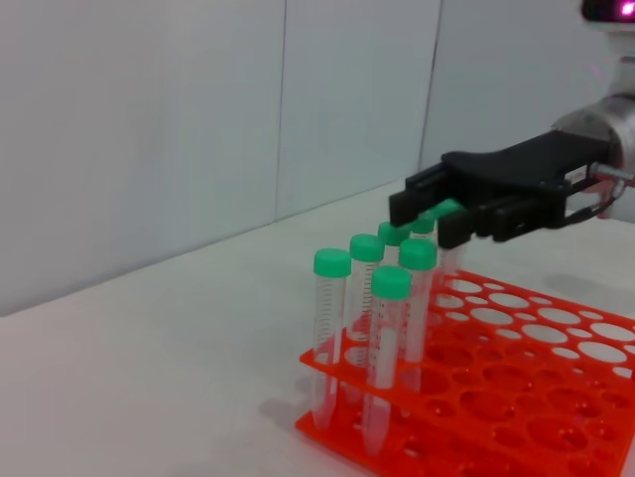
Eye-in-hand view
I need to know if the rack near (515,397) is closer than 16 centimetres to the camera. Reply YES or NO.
NO
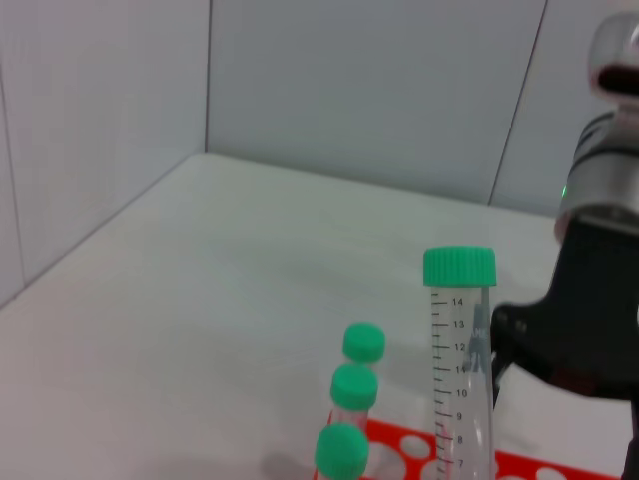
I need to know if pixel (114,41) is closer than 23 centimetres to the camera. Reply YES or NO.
NO
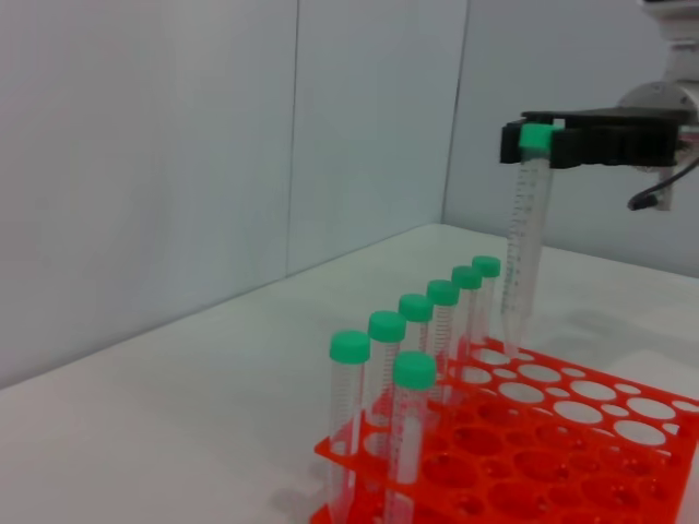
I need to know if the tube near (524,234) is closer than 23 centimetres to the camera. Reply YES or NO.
NO
